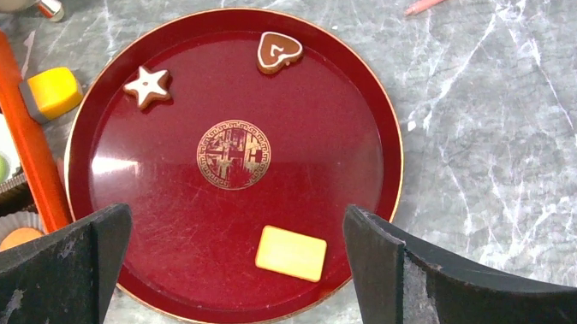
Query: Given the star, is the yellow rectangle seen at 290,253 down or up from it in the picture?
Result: down
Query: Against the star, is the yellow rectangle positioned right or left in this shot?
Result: right
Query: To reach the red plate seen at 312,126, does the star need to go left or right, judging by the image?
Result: right
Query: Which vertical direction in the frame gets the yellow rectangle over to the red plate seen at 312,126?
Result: up
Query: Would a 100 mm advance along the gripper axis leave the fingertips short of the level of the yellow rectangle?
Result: no
